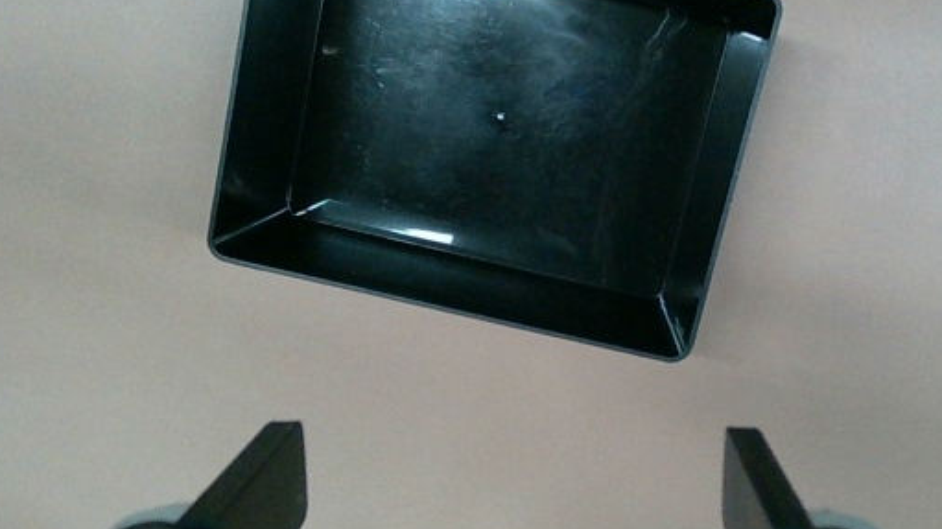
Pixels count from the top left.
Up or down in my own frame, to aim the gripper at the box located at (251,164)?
Up.

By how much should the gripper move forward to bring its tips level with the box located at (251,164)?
~33.3cm.

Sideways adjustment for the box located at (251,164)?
Left 20.4cm.

